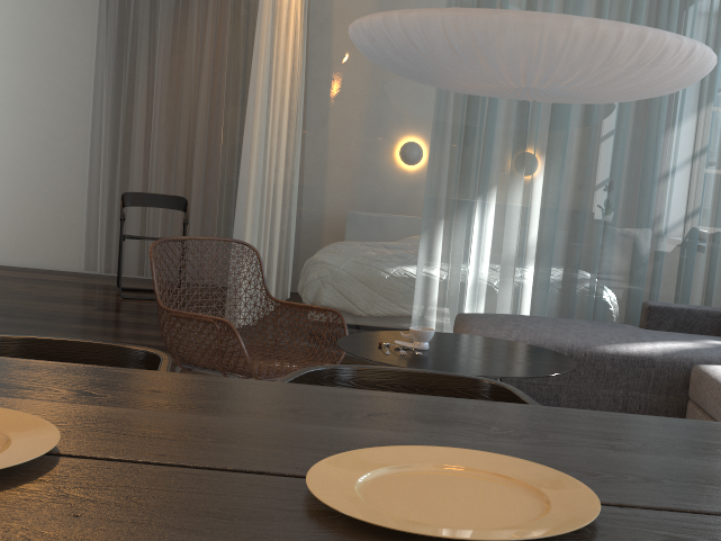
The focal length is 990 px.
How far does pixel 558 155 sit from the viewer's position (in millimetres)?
5187

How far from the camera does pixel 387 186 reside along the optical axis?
17.3ft

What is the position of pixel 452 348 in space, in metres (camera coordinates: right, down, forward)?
(0.33, 0.28, 3.56)

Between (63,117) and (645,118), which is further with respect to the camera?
(63,117)

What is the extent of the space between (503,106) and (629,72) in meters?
1.69

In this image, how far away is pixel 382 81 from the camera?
5235 millimetres

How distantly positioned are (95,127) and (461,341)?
5499mm

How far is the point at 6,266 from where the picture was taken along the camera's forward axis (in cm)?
890

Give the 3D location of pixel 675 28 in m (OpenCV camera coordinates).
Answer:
(1.63, -1.25, 5.08)

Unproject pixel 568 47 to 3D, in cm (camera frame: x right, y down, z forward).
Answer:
(71, -76, 336)

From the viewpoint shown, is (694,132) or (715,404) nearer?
(715,404)

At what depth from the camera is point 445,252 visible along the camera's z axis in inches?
208

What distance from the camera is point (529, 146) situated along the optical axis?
5197 millimetres

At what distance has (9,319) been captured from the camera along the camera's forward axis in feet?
20.3

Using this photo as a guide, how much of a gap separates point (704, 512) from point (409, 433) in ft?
1.51

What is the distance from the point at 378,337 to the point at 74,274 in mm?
5585

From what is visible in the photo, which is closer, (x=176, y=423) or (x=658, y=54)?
(x=176, y=423)

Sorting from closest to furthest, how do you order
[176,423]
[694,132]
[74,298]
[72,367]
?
[176,423] < [72,367] < [694,132] < [74,298]

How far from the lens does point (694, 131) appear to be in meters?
5.12

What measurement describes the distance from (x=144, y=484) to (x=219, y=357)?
9.38ft

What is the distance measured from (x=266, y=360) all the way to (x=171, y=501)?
3415 millimetres

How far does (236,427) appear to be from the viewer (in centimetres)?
146

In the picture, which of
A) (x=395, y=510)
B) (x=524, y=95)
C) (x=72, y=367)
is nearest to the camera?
(x=395, y=510)
